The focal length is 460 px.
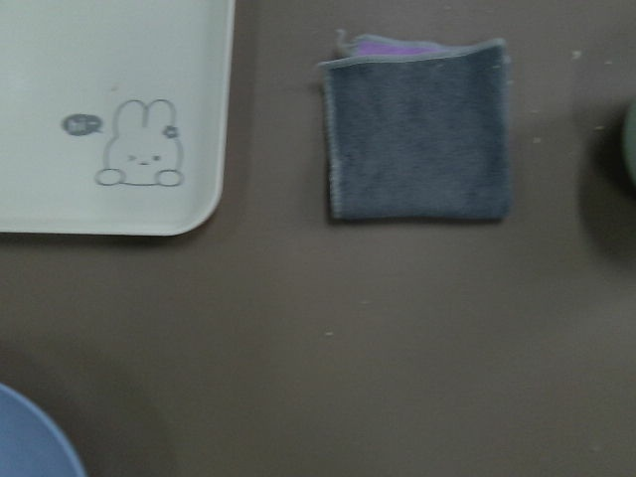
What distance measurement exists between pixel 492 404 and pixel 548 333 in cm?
6.1

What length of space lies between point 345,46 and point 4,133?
0.827 feet

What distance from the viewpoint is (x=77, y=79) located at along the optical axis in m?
0.331

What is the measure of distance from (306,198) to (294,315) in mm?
81

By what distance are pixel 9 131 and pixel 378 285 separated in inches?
11.13

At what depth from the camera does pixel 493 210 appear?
12.19 inches

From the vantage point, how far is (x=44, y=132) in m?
0.326

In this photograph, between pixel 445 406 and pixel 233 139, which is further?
pixel 233 139

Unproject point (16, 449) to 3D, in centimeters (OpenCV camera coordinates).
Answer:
(-19.6, 13.7, 29.5)

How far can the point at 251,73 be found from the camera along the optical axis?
33.3 cm

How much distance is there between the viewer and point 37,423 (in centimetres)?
28.0

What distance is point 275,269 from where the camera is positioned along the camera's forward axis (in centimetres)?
31.5

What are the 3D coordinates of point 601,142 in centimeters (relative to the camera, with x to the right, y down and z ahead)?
(20.1, -6.7, 32.7)

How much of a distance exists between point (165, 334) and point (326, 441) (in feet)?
0.421

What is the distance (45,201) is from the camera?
31.9 cm

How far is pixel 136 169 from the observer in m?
0.322

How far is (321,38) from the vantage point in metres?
0.337

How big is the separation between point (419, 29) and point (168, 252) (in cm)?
24.3

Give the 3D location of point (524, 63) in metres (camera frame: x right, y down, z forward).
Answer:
(0.150, -0.127, 0.335)
